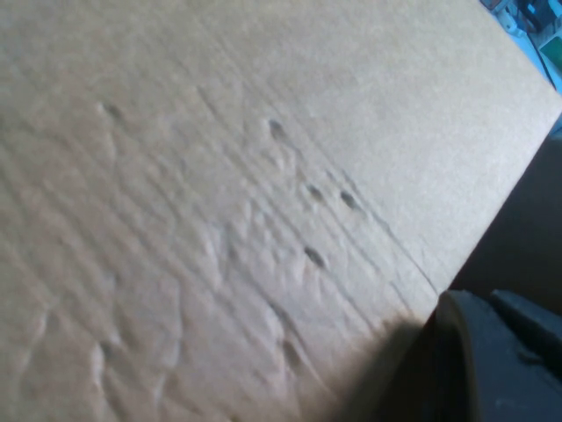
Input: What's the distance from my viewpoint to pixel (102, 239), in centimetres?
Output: approximately 10.0 centimetres
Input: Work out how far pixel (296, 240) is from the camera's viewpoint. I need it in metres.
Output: approximately 0.125 metres
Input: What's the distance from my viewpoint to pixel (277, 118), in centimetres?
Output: approximately 14.1 centimetres
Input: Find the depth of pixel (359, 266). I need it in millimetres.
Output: approximately 132 millimetres
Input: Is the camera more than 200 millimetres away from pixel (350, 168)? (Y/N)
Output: N
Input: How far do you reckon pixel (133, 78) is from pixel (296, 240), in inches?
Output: approximately 2.1 inches
